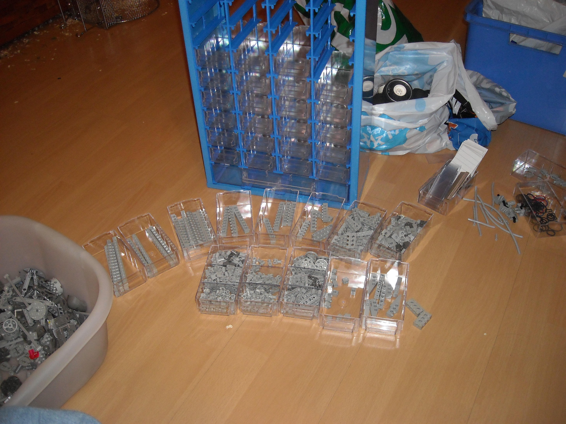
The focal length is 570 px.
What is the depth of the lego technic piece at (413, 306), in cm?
94.7
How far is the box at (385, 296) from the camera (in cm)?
97.2
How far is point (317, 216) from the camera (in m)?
1.073
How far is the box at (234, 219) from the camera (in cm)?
112.6
